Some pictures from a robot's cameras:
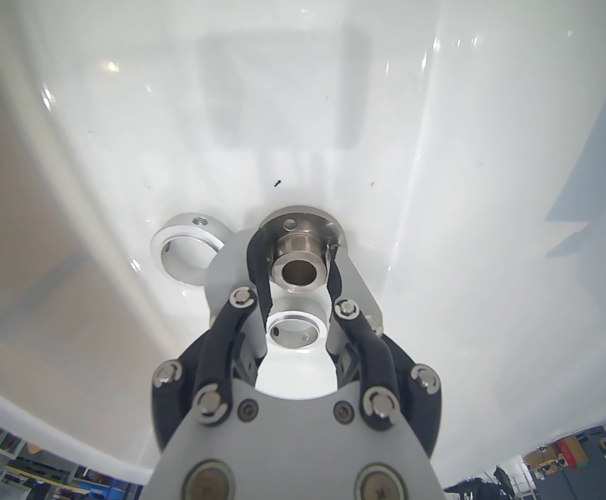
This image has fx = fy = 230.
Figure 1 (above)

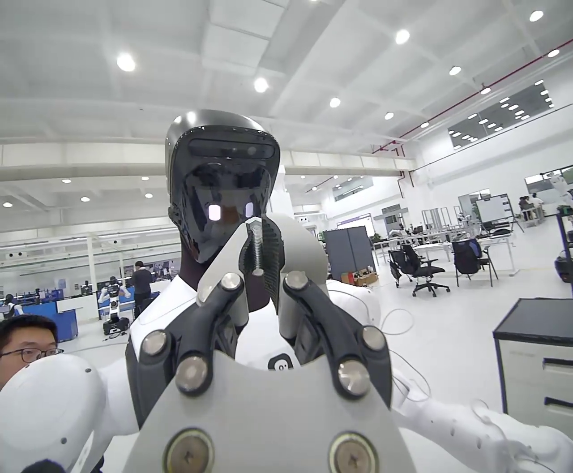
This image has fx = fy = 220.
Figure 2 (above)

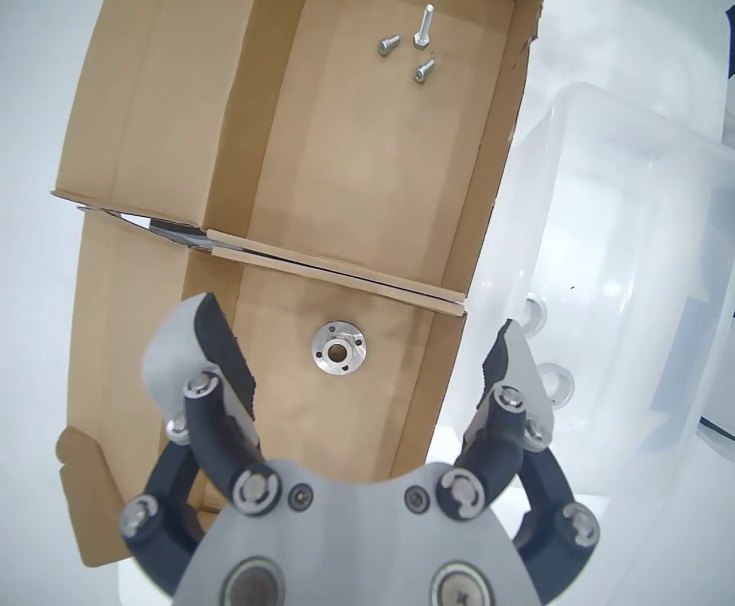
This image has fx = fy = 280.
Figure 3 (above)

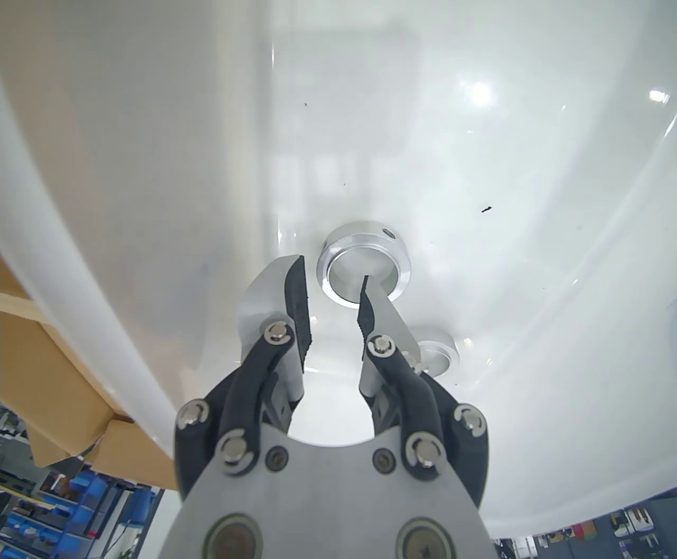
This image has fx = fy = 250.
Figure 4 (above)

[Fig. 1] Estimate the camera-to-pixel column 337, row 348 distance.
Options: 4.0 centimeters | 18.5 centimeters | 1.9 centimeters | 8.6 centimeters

8.6 centimeters

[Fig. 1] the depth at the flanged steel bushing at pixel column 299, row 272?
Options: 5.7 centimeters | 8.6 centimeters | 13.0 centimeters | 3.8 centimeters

13.0 centimeters

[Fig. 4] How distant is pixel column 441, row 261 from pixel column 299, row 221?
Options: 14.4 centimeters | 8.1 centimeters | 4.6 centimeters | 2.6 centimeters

8.1 centimeters

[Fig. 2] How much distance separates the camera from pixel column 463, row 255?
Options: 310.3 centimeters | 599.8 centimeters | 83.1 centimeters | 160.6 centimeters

310.3 centimeters

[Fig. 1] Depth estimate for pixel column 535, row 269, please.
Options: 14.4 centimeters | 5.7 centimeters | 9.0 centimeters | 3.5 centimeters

14.4 centimeters

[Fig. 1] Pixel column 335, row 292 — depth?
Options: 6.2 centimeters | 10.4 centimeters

10.4 centimeters

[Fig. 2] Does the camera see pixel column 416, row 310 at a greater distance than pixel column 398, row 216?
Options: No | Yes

No

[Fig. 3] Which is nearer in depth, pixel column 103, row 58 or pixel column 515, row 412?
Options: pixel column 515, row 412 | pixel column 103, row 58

pixel column 515, row 412

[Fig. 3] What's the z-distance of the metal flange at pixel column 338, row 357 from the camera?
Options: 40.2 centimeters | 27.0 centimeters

27.0 centimeters

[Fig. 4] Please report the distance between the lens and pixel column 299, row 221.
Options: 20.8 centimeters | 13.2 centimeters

13.2 centimeters

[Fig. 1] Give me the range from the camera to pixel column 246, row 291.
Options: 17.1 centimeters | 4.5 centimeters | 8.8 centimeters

8.8 centimeters

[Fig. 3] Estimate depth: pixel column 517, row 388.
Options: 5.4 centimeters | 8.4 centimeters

8.4 centimeters

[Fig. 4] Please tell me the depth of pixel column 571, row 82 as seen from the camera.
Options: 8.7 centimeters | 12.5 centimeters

8.7 centimeters

